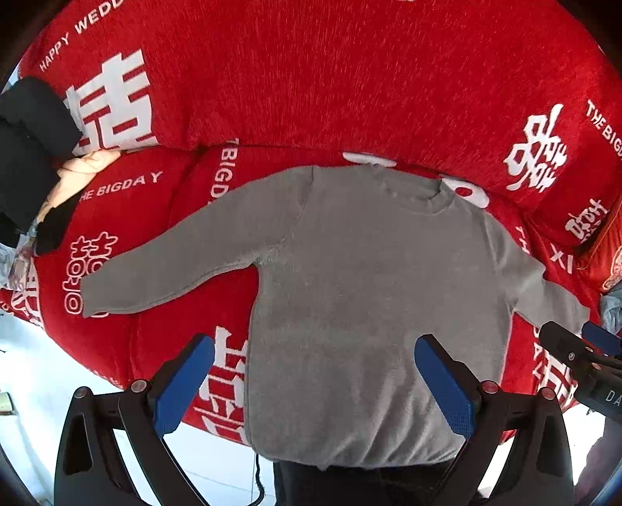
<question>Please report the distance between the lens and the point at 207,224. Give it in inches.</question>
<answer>13.9 inches</answer>
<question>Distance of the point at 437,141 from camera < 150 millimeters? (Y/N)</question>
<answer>N</answer>
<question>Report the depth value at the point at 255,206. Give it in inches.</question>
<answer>14.2 inches</answer>
